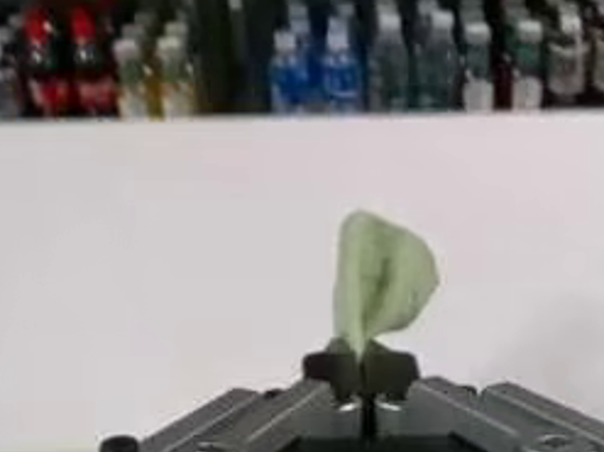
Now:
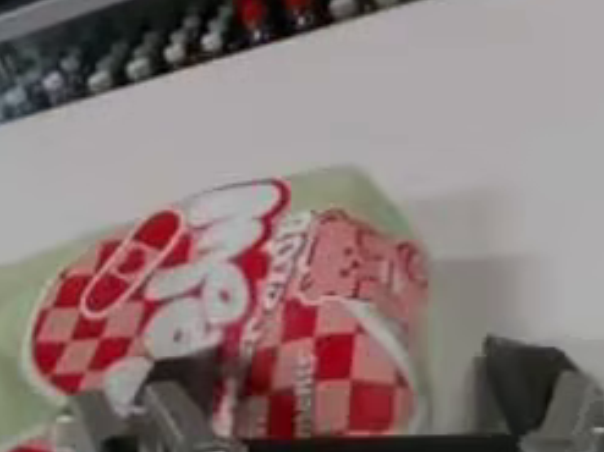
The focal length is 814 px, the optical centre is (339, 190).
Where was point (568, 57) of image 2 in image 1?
[154, 223]
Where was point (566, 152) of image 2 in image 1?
[91, 318]
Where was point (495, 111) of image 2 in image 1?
[71, 259]
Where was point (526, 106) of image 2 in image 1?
[94, 263]
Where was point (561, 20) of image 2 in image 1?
[171, 183]
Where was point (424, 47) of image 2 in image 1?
[62, 173]
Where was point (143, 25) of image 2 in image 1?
out of view
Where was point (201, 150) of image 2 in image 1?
out of view
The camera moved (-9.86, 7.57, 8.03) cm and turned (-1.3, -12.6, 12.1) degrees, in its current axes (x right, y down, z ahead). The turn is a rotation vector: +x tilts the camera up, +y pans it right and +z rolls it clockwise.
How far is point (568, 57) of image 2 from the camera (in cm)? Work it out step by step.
In image 1: (154, 223)
Lens distortion: small
With the camera's turn undone = (154, 223) rotated by (1.3, 12.6, -12.1) degrees = (344, 223)
Parallax in x = 344 - 568 = -224 px
Pixels from centre = 344 - 339 = 5 px
Depth = (focal length * move right - pixels from centre * move ahead) / parallax = (814 * (-9.86) - 5 * 8.03) / (-224) = (-8026.04 - 40.15) / (-224) = -8066.19 / (-224) = 36.0 cm
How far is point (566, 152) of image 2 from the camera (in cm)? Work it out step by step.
In image 1: (91, 318)
Lens distortion: small
With the camera's turn undone = (91, 318) rotated by (1.3, 12.6, -12.1) degrees = (305, 323)
Parallax in x = 305 - 566 = -261 px
Pixels from centre = 305 - 339 = -34 px
Depth = (focal length * move right - pixels from centre * move ahead) / parallax = (814 * (-9.86) - (-34) * 8.03) / (-261) = (-8026.04 - (-273.02)) / (-261) = -7753.02 / (-261) = 29.7 cm
